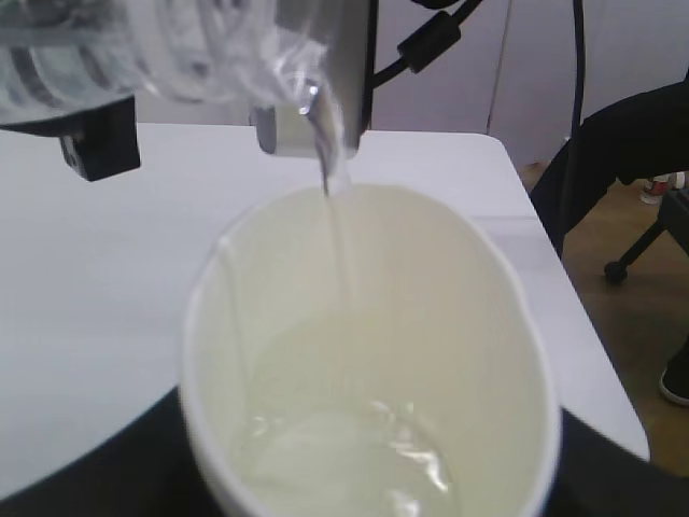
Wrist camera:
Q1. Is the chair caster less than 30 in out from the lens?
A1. No.

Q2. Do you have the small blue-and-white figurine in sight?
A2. No.

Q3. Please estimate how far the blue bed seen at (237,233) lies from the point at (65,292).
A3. I don't see a blue bed.

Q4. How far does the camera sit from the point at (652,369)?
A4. About 43.0 in.

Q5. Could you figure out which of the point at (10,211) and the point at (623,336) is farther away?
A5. The point at (623,336).

